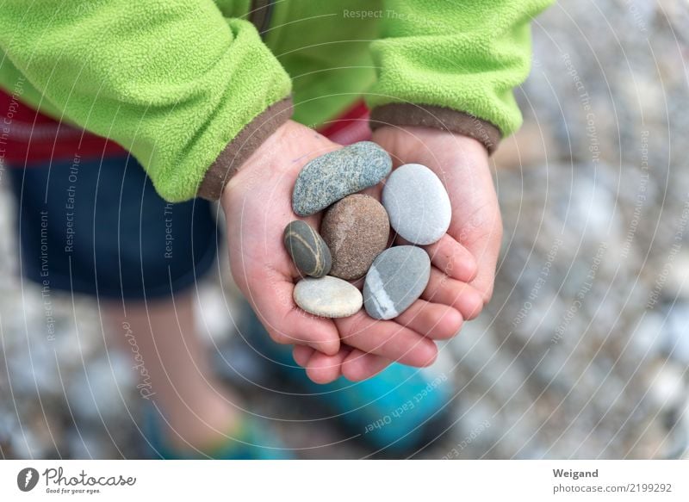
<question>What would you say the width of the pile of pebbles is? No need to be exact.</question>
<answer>3 inches</answer>
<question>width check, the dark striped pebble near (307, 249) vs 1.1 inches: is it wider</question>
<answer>nope</answer>
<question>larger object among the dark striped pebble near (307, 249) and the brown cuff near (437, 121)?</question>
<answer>the brown cuff</answer>
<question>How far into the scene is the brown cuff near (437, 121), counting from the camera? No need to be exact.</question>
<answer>17 inches</answer>
